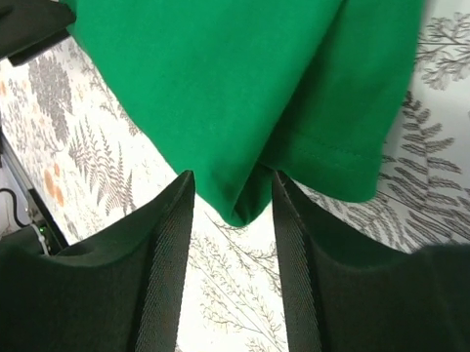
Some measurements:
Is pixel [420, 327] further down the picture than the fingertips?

Yes

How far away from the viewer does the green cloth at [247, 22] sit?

About 5.8 inches

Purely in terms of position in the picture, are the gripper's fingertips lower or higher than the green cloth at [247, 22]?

Lower

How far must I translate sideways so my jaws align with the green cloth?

0.2 inches to the right

